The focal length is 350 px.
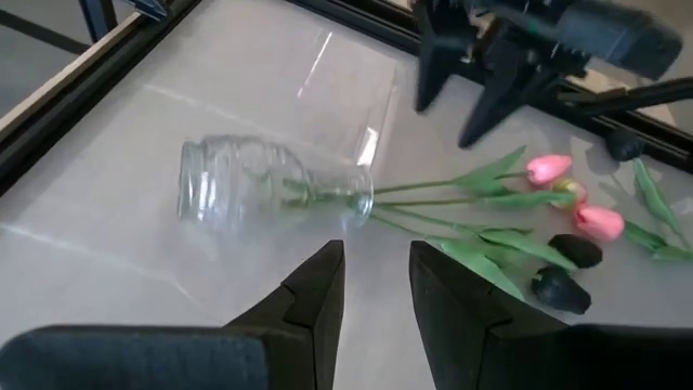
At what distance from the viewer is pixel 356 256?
0.287 m

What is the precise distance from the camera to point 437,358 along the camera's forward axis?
8.1 centimetres

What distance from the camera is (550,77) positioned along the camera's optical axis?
20.0cm

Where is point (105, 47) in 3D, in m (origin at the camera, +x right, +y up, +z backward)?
(-0.212, 0.132, -0.303)

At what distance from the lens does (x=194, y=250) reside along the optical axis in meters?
0.253

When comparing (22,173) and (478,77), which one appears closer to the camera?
(22,173)

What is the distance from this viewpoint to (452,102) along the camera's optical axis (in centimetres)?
43.2

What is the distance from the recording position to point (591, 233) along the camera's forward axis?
37.2cm

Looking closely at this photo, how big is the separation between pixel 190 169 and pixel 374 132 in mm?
183

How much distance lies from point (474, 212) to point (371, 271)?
0.433 feet

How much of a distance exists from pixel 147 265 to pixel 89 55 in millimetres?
198

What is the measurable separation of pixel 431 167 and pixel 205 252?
231 millimetres

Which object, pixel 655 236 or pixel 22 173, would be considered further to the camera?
pixel 655 236

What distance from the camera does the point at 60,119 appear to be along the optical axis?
0.267 meters

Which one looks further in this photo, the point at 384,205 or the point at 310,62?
the point at 310,62

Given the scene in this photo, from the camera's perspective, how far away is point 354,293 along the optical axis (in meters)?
0.271

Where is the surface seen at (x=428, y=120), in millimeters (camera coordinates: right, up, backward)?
(91, 88, -401)
